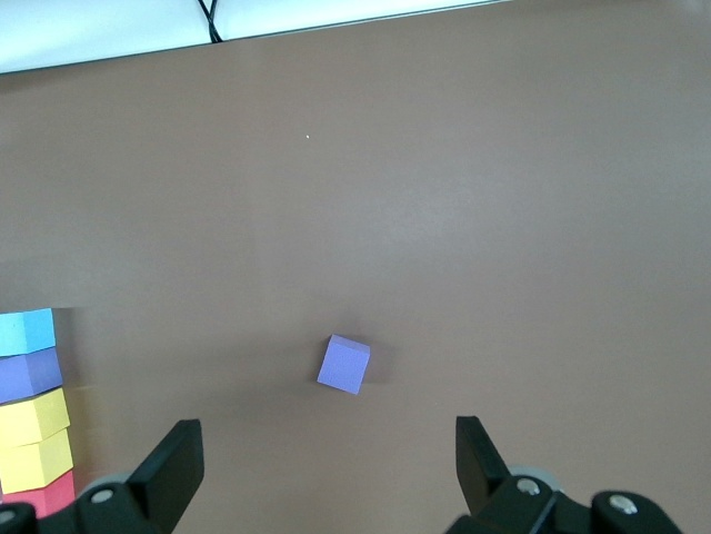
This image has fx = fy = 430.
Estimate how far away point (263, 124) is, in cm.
65.3
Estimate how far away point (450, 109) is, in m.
0.65
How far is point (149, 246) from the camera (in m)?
0.66
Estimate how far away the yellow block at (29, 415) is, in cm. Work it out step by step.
Physical span: about 6.2 cm
Endpoints: (25, 400), (38, 442)
Span in the image = sqrt((38 - 25)^2 + (442 - 400)^2) = 44 px
Depth = focal length * physical span / span in the image = 430 * 6.2 / 44 = 60.6 cm
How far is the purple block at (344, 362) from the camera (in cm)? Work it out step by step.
Physical span: about 6.8 cm
Endpoints: (337, 387), (352, 340)
Span in the image = sqrt((352 - 337)^2 + (387 - 340)^2) = 49 px
Depth = focal length * physical span / span in the image = 430 * 6.8 / 49 = 59.7 cm
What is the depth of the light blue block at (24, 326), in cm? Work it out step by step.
Physical span: about 6.1 cm
Endpoints: (23, 311), (28, 353)
Span in the image = sqrt((28 - 23)^2 + (353 - 311)^2) = 42 px
Depth = focal length * physical span / span in the image = 430 * 6.1 / 42 = 62.5 cm
